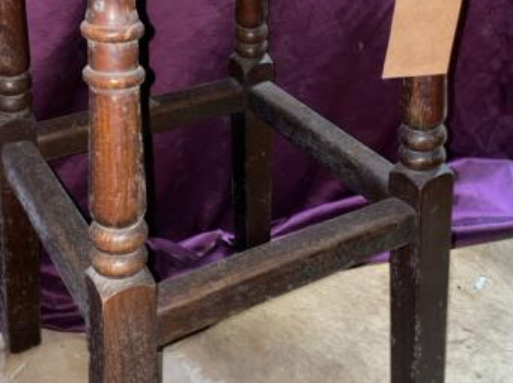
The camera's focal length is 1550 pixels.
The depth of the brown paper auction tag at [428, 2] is 44 inches.
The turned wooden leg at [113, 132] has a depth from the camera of 40 inches.
